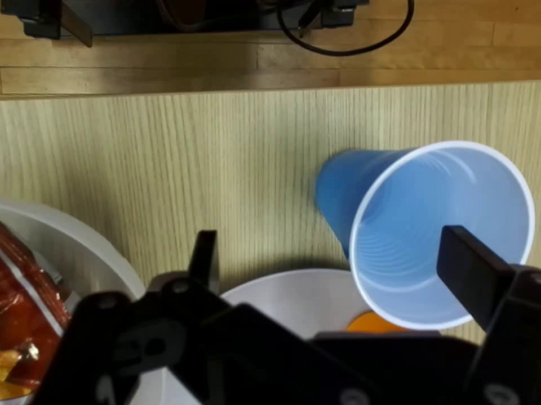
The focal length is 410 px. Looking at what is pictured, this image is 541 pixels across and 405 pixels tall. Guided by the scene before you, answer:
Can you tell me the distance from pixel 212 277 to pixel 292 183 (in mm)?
176

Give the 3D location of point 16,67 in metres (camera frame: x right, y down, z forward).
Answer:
(-0.582, -0.310, 0.919)

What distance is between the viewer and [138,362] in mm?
111

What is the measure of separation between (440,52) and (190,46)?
25.20 inches

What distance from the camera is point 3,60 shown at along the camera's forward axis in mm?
909

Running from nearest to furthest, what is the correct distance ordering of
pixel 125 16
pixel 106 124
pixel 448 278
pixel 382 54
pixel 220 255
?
pixel 448 278
pixel 106 124
pixel 220 255
pixel 125 16
pixel 382 54

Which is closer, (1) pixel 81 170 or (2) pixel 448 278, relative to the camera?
(2) pixel 448 278

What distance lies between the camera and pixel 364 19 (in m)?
1.046

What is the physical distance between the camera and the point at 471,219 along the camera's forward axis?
239 millimetres

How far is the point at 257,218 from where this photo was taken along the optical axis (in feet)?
0.985

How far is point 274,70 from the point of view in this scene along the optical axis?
3.361 feet

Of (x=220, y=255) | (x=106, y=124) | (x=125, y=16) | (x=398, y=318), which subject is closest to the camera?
(x=398, y=318)

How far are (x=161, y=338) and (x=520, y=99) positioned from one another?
1.053 feet

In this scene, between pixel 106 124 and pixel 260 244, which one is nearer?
pixel 106 124

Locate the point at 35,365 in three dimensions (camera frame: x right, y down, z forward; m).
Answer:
(-0.113, 0.079, 0.193)

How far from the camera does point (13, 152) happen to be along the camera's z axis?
0.852ft

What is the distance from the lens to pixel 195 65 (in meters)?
0.988

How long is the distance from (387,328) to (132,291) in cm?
21.3

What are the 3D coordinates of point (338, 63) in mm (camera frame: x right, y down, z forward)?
(171, -351, 1049)

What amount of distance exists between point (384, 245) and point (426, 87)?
0.392 feet

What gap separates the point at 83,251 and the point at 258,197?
124 millimetres

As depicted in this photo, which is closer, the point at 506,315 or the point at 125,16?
the point at 506,315

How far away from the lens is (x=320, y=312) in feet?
1.060
